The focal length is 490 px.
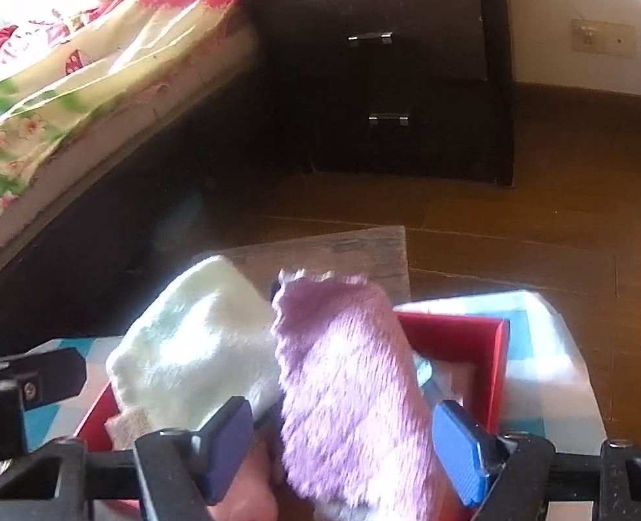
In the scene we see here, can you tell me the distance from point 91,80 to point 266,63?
1.447 feet

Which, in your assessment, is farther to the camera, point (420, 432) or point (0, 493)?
point (420, 432)

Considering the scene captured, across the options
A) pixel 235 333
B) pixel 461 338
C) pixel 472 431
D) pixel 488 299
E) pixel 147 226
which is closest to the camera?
pixel 472 431

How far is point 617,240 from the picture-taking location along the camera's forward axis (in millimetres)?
807

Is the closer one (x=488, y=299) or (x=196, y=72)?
(x=488, y=299)

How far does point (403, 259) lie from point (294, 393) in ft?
0.921

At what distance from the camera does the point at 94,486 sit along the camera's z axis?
8.1 cm

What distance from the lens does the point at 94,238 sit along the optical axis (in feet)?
2.342

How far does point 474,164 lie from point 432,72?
228mm

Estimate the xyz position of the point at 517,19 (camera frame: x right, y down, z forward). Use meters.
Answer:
(0.509, -0.646, 1.093)

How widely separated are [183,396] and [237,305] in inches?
2.70

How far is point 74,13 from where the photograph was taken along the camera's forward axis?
3.759 ft

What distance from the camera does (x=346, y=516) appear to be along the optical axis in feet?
0.792

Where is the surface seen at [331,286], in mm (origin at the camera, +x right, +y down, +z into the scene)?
(6, 14, 255)

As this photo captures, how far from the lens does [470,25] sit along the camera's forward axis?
31.72 inches

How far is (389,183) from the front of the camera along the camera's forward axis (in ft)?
3.620

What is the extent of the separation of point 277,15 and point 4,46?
993 mm

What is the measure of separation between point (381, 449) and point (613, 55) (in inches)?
49.65

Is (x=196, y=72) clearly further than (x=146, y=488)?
Yes

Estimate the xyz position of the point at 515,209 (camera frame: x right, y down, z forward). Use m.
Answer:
(0.398, -0.110, 0.939)

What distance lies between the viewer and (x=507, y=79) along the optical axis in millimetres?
854

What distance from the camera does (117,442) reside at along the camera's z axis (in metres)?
0.263

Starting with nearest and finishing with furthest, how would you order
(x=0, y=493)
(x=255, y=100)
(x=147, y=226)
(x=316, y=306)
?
(x=0, y=493)
(x=316, y=306)
(x=147, y=226)
(x=255, y=100)
